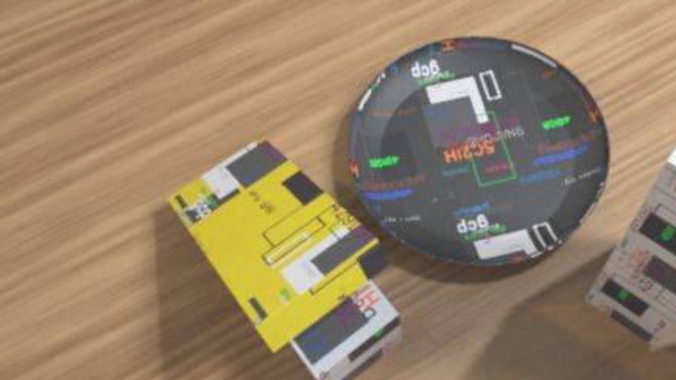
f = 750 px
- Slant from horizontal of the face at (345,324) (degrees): 0
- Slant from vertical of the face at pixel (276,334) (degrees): 30
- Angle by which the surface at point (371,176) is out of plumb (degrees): 61
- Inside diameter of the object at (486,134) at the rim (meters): 0.182
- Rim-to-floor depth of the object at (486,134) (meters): 0.018
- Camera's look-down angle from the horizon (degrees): 63
